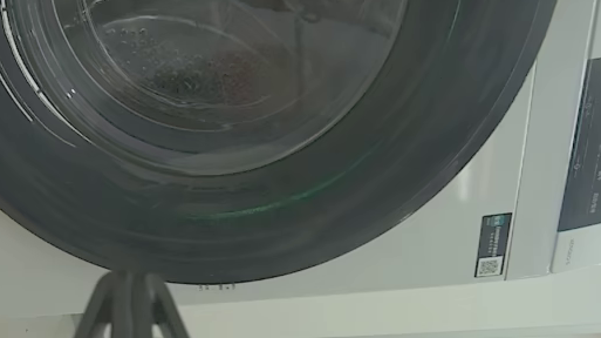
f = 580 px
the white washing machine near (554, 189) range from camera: 499 millimeters
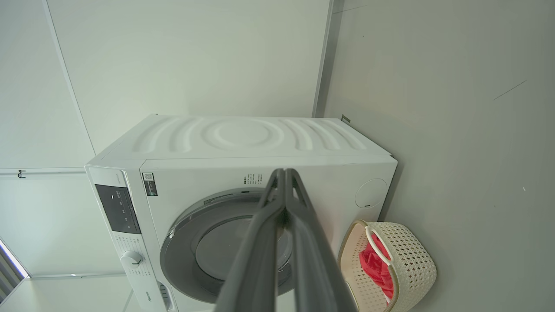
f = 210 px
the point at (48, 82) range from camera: 628 millimeters
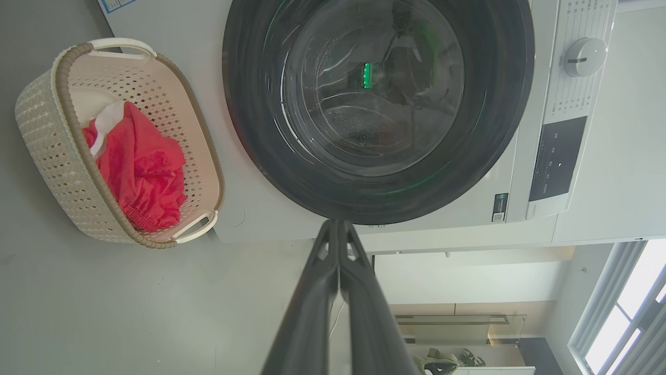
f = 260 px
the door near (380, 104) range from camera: 421 millimeters
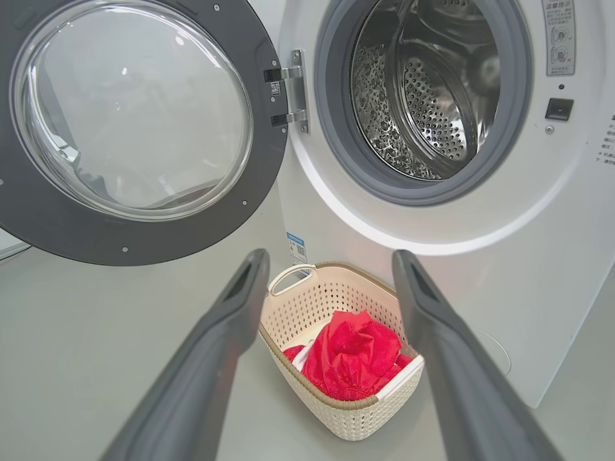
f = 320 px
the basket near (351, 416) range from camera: 386 millimeters
